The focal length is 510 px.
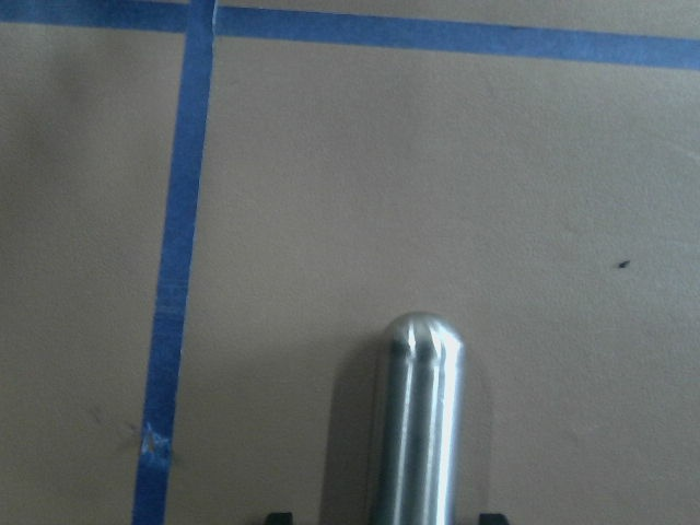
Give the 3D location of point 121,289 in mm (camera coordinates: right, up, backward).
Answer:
(-71, -7, -158)

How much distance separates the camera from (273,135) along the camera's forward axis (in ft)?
0.524

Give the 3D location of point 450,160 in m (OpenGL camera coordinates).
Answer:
(0.031, 0.033, -0.158)

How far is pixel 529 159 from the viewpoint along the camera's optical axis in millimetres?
157

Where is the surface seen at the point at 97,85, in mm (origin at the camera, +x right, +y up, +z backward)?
(-81, 58, -163)

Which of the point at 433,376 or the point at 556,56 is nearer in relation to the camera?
the point at 433,376

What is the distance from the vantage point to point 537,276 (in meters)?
0.155

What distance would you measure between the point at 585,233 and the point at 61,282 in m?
0.163

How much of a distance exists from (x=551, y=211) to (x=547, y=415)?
0.061 meters

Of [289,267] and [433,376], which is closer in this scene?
[433,376]

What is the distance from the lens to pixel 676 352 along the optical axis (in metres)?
0.152

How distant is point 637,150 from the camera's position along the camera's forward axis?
0.511 feet

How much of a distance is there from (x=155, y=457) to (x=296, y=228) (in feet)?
0.270

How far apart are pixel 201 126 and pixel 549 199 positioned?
11.1 cm

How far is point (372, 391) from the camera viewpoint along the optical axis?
0.154m

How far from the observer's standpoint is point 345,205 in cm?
15.8

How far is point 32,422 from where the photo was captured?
0.514ft

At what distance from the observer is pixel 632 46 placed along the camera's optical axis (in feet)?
0.518

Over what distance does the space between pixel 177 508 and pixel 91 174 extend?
10.7 centimetres

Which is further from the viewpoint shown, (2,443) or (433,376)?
(2,443)

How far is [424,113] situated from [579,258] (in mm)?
65
